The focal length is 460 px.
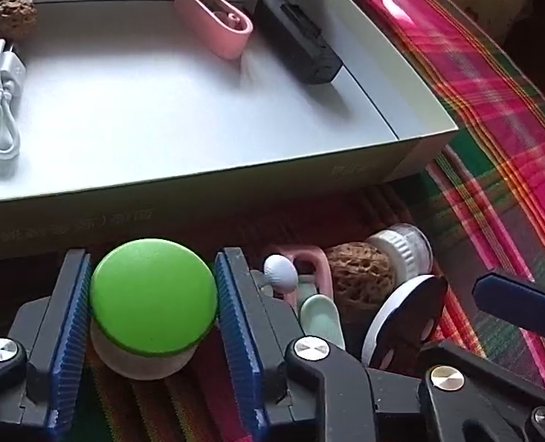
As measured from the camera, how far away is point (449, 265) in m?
0.21

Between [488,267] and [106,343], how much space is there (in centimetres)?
20.1

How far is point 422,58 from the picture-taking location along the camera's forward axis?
0.33m

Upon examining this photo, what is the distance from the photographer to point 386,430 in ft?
0.26

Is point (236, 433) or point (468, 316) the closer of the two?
point (236, 433)

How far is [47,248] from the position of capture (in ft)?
0.43

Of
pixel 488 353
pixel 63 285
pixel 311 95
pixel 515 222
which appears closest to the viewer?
pixel 63 285

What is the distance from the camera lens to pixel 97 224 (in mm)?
132

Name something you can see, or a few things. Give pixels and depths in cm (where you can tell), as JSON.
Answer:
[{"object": "green box", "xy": [19, 228], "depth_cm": 11.5}, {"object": "green-capped jar", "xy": [153, 306], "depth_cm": 10.2}, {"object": "walnut", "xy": [4, 16], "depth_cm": 15.2}, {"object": "white cable", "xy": [2, 102]}]

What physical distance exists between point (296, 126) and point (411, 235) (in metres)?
0.08

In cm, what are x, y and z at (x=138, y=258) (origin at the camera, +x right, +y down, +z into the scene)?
(-3.2, 0.9, 10.6)

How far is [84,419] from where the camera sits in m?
0.12

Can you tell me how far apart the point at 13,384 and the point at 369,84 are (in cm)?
23.9

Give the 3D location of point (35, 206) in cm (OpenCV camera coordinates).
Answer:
(-6.2, -0.3, 10.9)

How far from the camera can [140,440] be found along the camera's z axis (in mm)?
121

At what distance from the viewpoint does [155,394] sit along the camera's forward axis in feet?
0.43

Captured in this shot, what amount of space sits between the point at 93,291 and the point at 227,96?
136mm

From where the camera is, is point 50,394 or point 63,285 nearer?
point 50,394
